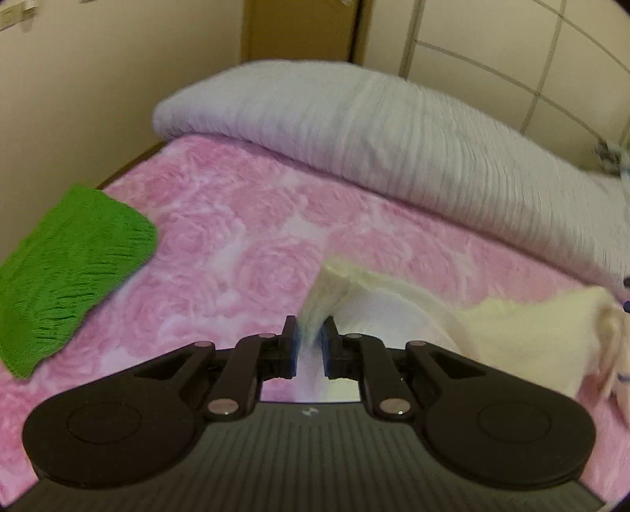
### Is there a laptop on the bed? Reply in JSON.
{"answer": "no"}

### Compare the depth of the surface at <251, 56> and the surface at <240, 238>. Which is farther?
surface at <251, 56>

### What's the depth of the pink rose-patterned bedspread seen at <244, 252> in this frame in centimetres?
32.5

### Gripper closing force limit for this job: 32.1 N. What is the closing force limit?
32.1 N

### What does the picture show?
A black two-jaw gripper holds pale cream fabric over a bed with a pink rose-patterned cover, a green knitted item and a rolled-up white quilt or similar bedding.

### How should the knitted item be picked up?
Pinch a fold gently, without snagging

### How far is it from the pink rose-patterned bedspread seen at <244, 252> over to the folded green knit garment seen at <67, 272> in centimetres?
21.0

